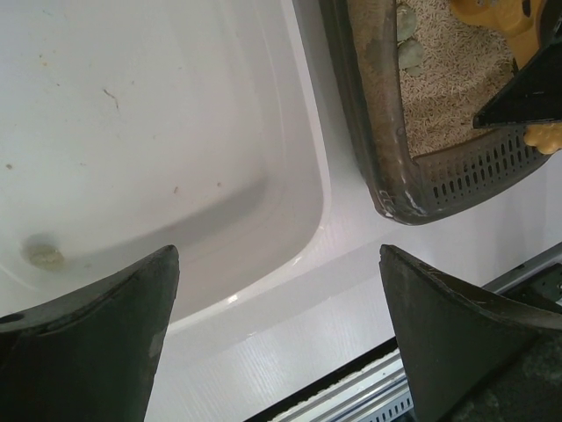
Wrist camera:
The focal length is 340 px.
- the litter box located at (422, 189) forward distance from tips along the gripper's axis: 5 inches
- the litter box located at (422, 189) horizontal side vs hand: right
